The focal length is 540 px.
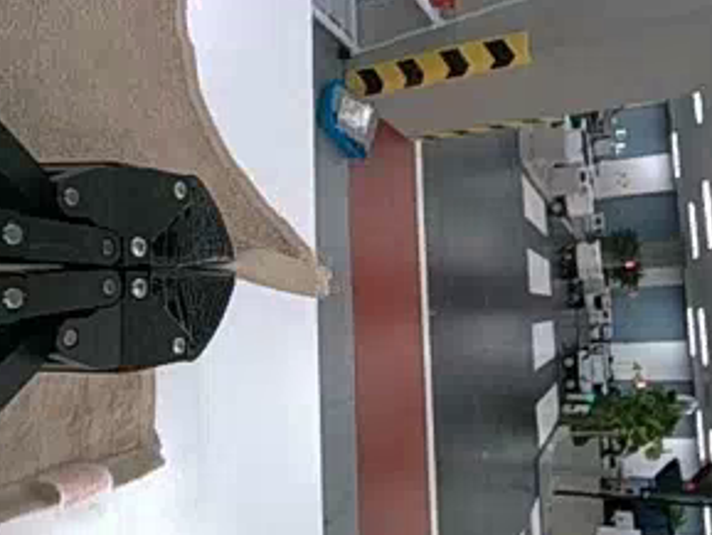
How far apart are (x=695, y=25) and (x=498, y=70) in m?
0.726

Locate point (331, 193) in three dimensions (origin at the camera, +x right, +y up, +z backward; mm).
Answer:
(-100, 318, -2321)

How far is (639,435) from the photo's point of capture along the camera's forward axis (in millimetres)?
7700

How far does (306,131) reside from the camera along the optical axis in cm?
51.8

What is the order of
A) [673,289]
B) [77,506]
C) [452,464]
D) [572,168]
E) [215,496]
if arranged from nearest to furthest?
[77,506] < [215,496] < [452,464] < [572,168] < [673,289]

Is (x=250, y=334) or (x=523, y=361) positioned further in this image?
(x=523, y=361)

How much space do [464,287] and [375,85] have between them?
81.68 inches

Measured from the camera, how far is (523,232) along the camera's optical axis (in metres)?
6.386

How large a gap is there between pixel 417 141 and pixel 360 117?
3.694 ft

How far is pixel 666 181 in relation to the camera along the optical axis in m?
12.345

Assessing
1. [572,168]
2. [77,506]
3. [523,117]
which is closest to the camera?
[77,506]

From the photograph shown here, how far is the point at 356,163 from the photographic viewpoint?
255.1 cm

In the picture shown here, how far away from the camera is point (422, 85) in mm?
2251

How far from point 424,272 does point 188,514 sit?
118.01 inches

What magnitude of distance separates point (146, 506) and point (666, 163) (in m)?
14.526

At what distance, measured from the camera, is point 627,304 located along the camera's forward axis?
1290.2cm

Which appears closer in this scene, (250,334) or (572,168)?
(250,334)

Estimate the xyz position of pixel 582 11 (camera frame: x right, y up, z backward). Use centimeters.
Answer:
(84.3, 95.6, -189.8)

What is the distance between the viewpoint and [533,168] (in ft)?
23.145

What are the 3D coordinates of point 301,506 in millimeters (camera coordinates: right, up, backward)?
(-46, -208, -473)

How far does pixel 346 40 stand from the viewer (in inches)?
87.83

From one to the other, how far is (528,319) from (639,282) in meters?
8.259

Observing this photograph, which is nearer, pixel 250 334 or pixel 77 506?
pixel 77 506
